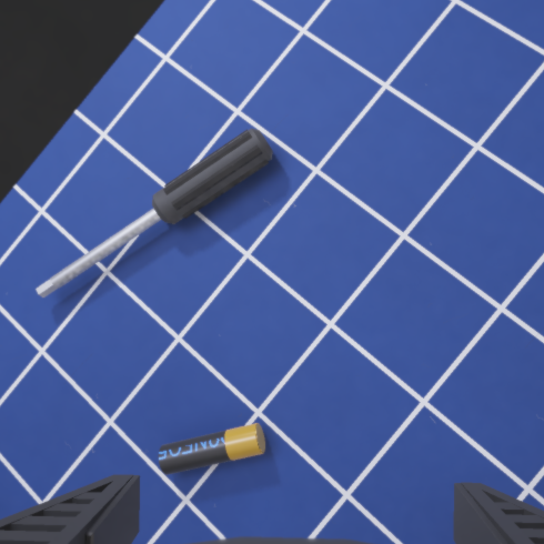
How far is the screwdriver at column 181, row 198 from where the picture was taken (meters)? 0.260 meters.
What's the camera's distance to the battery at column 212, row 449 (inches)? 9.5 inches.
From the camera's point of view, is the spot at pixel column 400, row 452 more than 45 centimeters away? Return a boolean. False
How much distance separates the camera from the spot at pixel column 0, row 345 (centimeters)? 29.2 centimeters.
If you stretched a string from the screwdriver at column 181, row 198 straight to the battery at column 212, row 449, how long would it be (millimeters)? 123 millimeters.
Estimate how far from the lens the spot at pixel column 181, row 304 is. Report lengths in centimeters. 27.1 centimeters.
